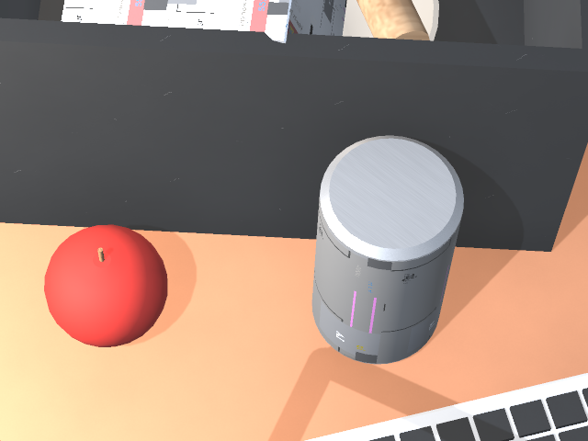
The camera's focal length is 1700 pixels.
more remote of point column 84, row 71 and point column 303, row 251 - point column 303, row 251
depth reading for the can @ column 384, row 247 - 75.9 cm
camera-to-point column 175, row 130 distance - 80.9 cm
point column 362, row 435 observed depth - 83.1 cm
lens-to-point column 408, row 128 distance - 79.7 cm
